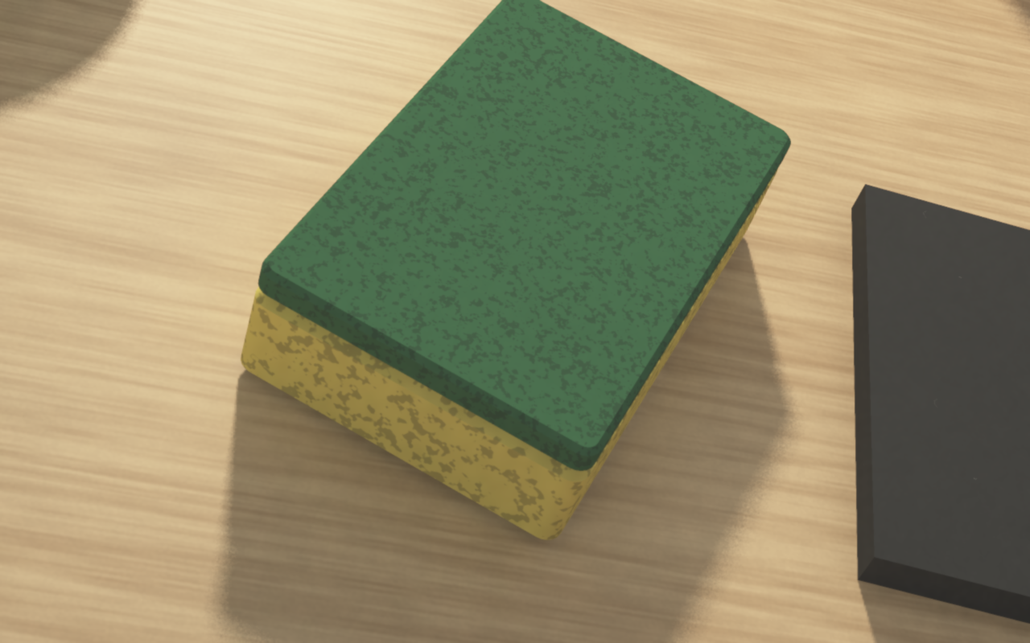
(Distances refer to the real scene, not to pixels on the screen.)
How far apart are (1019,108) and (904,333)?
0.096 metres

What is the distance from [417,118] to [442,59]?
0.187 feet

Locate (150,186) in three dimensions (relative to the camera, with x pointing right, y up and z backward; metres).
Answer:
(-0.067, 0.025, -0.334)

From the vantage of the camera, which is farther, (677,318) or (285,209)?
(285,209)

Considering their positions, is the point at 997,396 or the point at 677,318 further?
the point at 997,396

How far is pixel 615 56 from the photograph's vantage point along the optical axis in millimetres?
350

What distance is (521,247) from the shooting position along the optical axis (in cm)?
31.0

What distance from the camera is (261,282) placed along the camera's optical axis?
294mm

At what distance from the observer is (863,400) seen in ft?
1.113

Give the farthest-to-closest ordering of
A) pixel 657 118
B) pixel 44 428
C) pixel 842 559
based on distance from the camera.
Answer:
pixel 657 118, pixel 842 559, pixel 44 428

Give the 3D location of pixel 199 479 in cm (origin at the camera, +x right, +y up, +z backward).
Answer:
(-5.1, -2.6, -29.5)

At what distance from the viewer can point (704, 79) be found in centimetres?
39.6

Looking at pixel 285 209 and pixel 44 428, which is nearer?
pixel 44 428

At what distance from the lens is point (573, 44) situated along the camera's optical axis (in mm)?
349

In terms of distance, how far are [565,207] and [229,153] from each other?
0.069 m

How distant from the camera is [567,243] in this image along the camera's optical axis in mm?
313

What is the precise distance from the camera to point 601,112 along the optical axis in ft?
1.110

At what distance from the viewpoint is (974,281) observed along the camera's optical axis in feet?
1.195

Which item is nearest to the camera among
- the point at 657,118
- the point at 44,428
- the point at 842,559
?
the point at 44,428

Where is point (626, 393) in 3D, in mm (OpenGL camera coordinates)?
(18, -12, -295)

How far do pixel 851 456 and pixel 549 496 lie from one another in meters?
0.070

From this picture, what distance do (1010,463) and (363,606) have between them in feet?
0.411

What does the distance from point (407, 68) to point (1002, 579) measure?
0.155 meters
